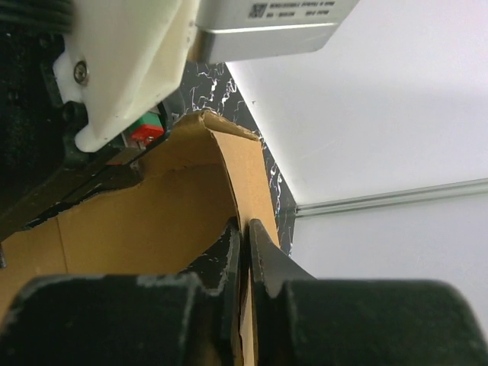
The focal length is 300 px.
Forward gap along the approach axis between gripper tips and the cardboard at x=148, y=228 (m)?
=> About 0.017 m, forward only.
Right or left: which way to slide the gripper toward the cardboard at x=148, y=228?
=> left
